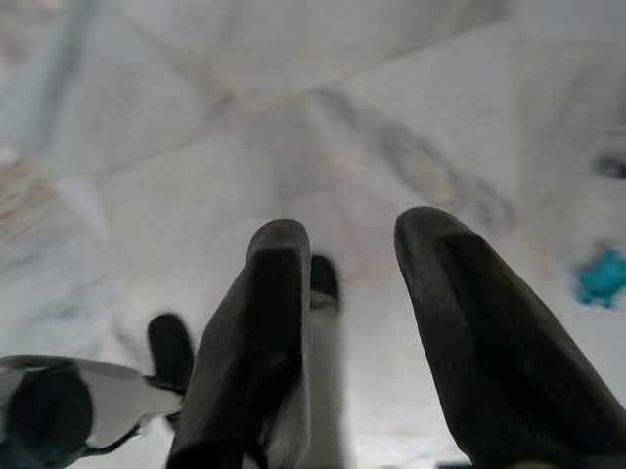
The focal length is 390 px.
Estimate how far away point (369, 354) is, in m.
0.639
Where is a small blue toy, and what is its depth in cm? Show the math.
Location: (603, 280)
Endpoints: (602, 255), (602, 303)
Size in pixels = 303 − 255 = 48 px
Real size ≈ 7.3 cm
Depth = focal length × real size / size in pixels = 390 × 7.3 / 48 = 59.3 cm
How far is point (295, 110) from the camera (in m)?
0.647
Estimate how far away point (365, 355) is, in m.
0.640
